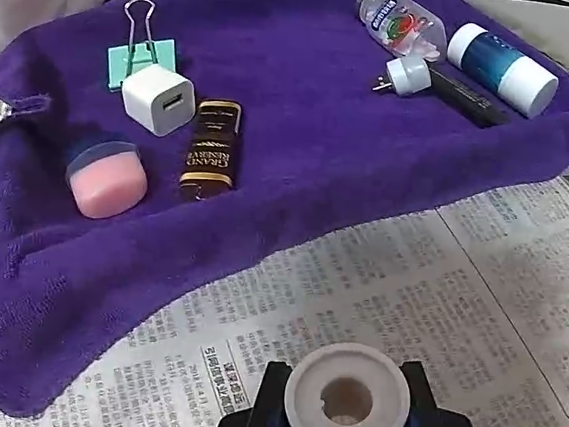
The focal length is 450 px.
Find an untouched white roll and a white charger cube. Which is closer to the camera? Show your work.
Untouched white roll: pixel (348, 399), depth ≈ 10.2 cm
White charger cube: pixel (159, 99), depth ≈ 19.6 cm
Comparison: 10.2 < 19.6
Answer: untouched white roll
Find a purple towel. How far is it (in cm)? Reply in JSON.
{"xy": [45, 285], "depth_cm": 12.1}
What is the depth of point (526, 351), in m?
0.177
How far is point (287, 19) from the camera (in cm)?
30.0
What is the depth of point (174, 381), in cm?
14.8
